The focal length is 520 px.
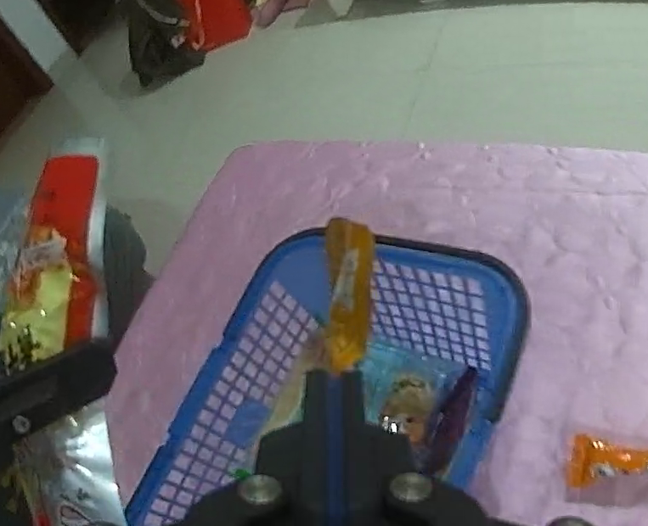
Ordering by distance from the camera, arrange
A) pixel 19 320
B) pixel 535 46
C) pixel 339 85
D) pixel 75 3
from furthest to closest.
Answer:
pixel 75 3 > pixel 339 85 > pixel 535 46 > pixel 19 320

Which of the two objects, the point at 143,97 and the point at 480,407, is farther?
the point at 143,97

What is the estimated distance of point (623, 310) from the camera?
1.175 feet

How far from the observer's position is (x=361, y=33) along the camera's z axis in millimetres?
1535

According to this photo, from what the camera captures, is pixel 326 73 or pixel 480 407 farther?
pixel 326 73

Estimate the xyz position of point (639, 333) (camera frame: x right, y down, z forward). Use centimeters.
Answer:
(24.1, 5.6, 34.3)

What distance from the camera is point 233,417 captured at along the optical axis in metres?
0.335

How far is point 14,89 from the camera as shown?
2440 millimetres

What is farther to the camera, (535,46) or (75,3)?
(75,3)

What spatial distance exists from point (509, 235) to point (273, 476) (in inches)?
15.42

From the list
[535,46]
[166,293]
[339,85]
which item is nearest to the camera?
[166,293]

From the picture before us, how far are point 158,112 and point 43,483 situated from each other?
1.809 m

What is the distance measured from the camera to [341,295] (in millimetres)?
148

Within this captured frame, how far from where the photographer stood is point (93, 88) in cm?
220.2

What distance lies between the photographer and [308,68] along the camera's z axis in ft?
5.040

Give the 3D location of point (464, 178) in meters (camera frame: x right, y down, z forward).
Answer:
(0.138, -0.083, 0.492)

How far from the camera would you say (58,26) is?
8.302 ft

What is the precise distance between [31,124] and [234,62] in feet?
4.325

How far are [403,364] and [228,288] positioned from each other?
22.3 cm

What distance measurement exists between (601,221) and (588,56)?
37.87 inches

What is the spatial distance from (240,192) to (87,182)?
0.468m

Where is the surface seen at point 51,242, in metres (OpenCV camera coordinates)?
(-0.084, -0.006, 0.144)

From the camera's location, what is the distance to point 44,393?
127mm
